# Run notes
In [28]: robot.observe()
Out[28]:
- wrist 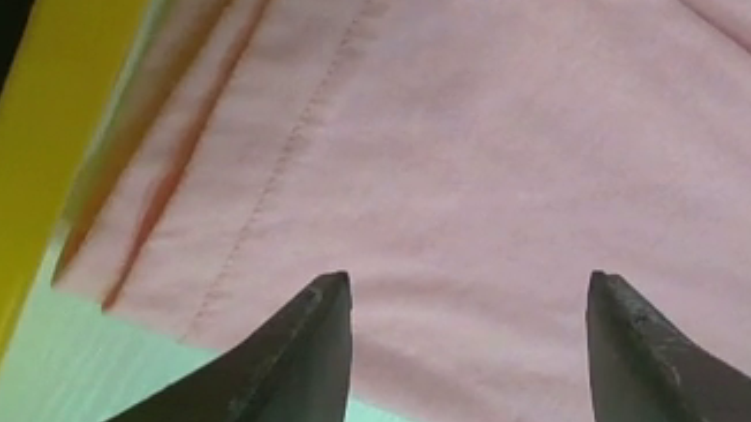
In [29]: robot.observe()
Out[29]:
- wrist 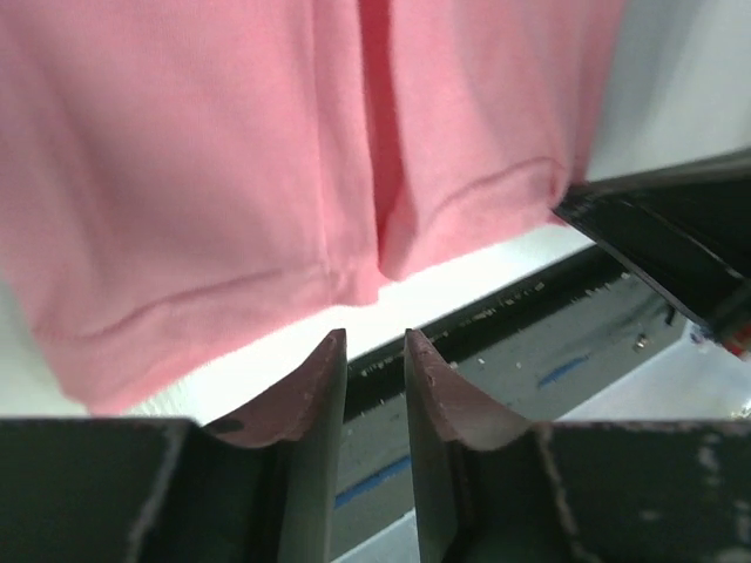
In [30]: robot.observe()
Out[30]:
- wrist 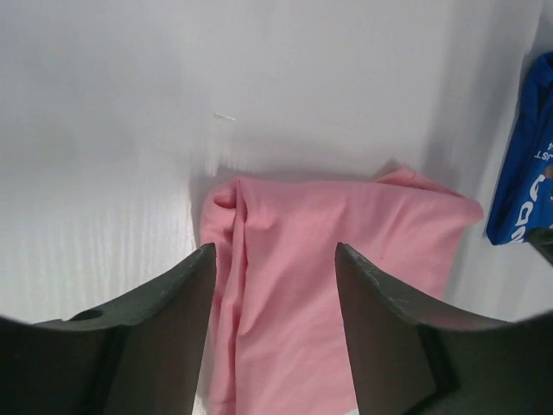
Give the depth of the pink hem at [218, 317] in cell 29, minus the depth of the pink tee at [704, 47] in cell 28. -4.4 centimeters
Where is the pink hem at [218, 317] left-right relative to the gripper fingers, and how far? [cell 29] left: 4.8 centimeters
